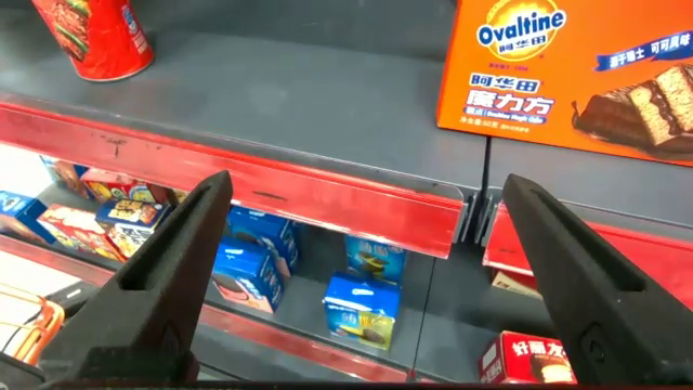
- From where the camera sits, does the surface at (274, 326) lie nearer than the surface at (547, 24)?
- no
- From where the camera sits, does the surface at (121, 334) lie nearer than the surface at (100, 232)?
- yes
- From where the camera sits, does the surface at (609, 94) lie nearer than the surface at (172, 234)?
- no
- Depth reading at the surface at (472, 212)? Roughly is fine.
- About 22 centimeters.
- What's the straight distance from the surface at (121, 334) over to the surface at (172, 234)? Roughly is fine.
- 3 centimeters
